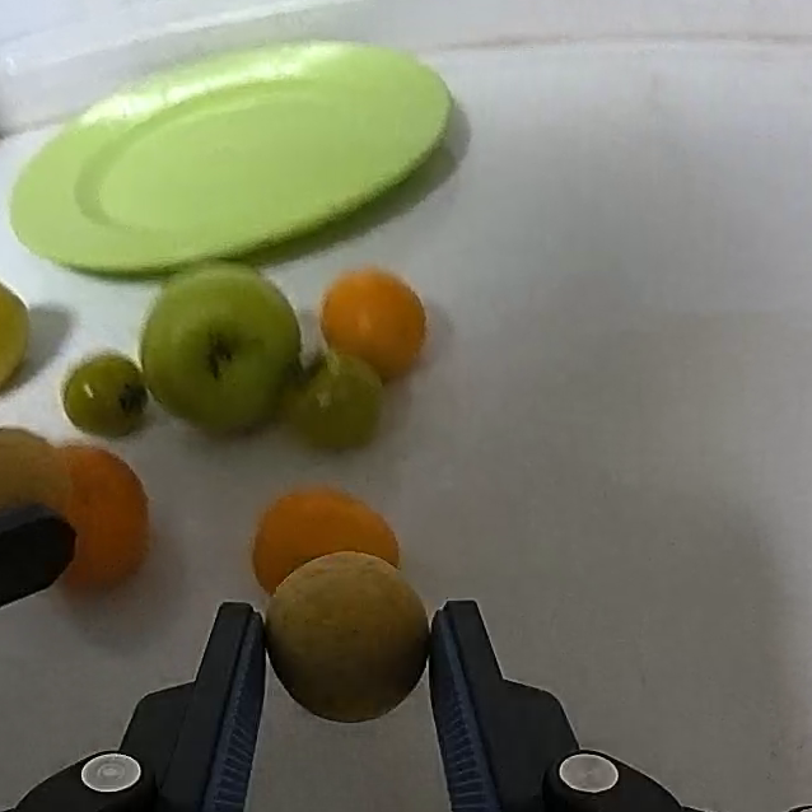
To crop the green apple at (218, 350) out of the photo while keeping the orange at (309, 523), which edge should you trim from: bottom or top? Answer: top
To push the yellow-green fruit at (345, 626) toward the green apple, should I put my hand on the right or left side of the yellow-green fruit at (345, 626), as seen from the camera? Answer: right
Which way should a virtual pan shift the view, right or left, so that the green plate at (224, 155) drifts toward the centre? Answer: left
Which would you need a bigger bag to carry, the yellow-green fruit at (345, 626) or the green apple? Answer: the green apple
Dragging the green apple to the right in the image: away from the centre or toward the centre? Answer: toward the centre
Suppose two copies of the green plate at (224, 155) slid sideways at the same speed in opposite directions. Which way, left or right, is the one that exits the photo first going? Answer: left
